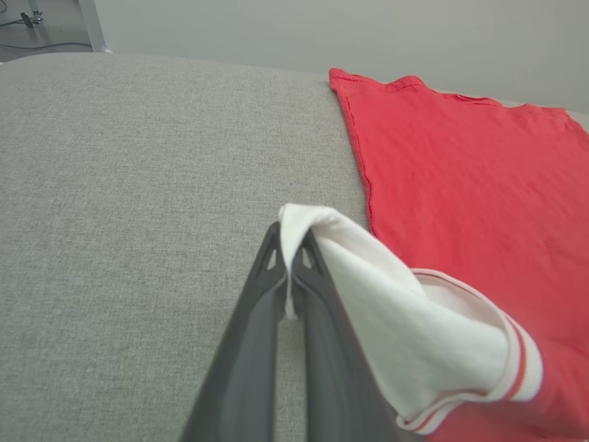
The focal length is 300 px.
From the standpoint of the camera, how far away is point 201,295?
0.176 m

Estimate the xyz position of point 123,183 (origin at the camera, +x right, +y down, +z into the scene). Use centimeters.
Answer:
(-12.6, -2.8, 21.3)

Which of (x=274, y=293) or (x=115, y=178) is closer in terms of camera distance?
(x=274, y=293)

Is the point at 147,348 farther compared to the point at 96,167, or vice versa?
the point at 96,167

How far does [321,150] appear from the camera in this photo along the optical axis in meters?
0.269

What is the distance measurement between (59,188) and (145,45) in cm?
49.8

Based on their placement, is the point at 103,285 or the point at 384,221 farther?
the point at 384,221

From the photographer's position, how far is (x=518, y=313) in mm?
199

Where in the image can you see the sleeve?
(407, 332)

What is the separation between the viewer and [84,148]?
0.228 metres

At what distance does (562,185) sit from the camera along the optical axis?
0.298 m

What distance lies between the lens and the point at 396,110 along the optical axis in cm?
33.6

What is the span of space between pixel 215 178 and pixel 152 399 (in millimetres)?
148

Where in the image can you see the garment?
(429, 344)

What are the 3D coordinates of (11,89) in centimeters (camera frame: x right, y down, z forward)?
(-28.5, -13.2, 27.2)

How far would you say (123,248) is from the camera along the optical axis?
0.602ft

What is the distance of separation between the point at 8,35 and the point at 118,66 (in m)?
1.250

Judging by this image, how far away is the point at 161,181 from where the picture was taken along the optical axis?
218 millimetres

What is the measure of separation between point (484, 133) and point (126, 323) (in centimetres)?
38.3
